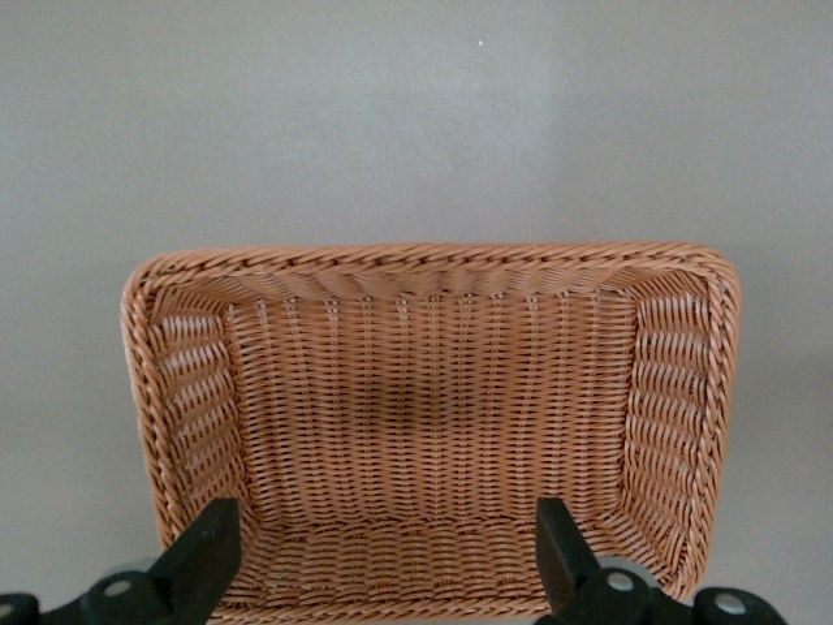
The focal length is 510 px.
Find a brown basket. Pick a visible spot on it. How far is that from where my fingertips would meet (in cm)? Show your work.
Where the fingertips would meet: at (388, 509), depth ≈ 16.4 cm
Brown basket: at (385, 397), depth ≈ 34.7 cm
Forward = object depth - fingertip depth = 34.7 - 16.4 = 18.3 cm
Right of the fingertips ≈ -1.3 cm
Down from the fingertips ≈ -0.8 cm
Total distance = √(forward² + right² + down²) = √(18.3² + (-1.3)² + (-0.8)²) = 18.4 cm
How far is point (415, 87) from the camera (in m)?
0.306
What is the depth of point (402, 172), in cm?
31.7
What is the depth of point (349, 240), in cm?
32.7
